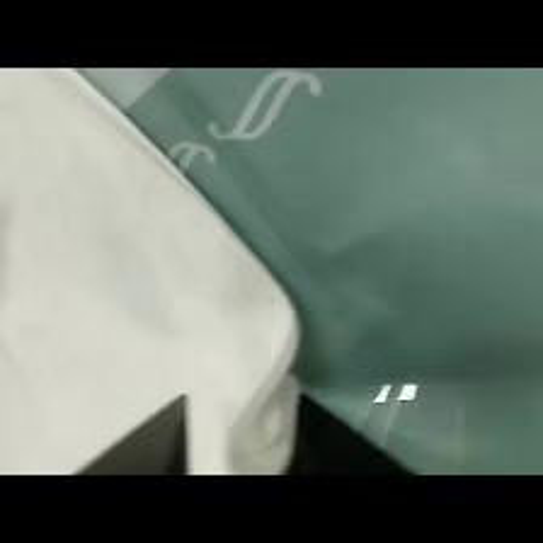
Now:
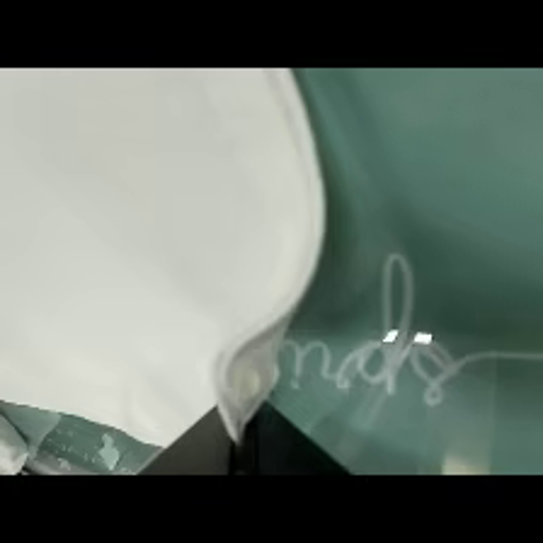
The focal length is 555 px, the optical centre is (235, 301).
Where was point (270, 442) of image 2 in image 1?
on the gripper
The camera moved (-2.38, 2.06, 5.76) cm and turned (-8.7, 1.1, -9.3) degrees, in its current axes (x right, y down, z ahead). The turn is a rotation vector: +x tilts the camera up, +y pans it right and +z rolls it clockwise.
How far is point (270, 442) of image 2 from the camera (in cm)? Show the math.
In image 1: it moves with the camera, so can't triangulate
Estimated depth ~ 15.0 cm
